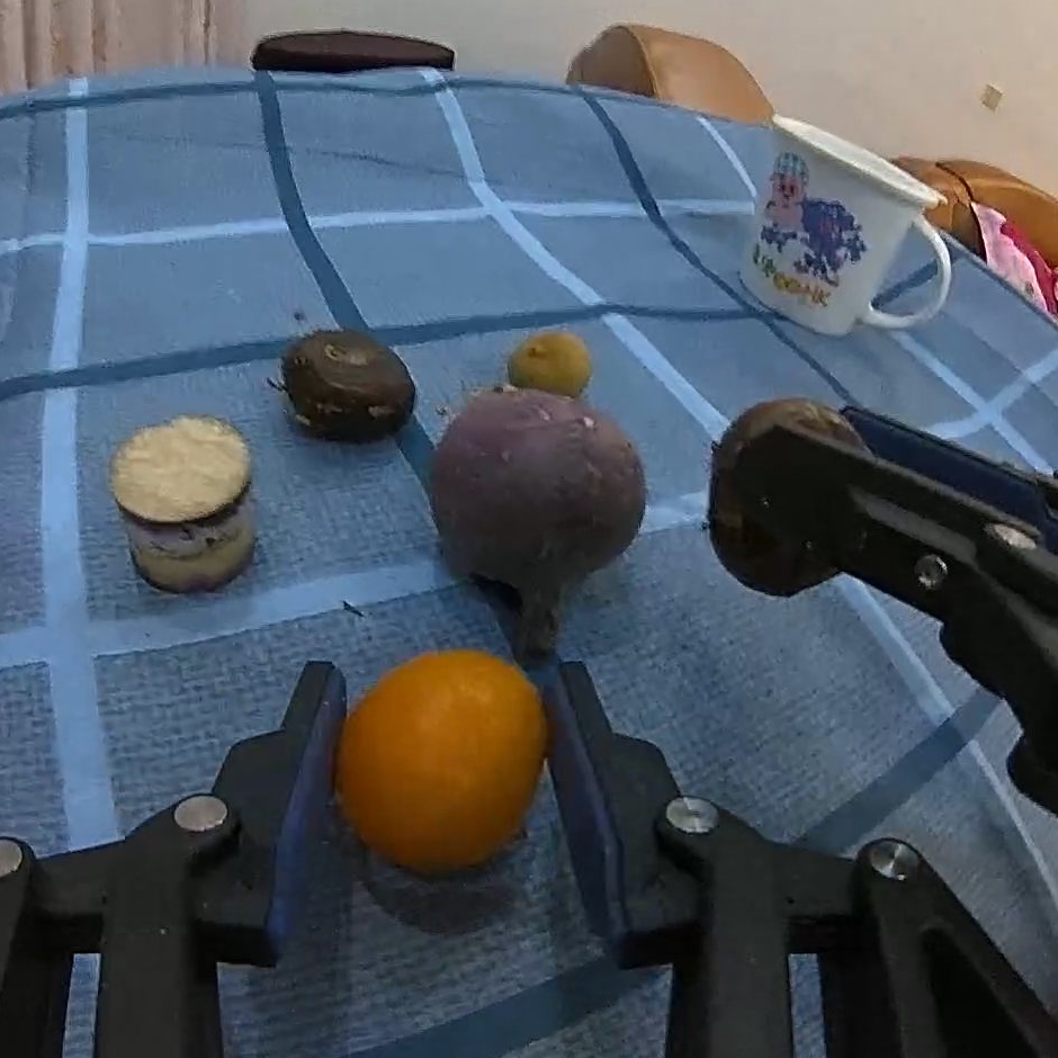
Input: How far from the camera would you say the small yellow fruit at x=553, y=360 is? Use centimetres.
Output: 21.5
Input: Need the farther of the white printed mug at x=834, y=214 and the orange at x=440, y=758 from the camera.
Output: white printed mug
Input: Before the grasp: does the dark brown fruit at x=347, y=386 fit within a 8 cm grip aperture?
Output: yes
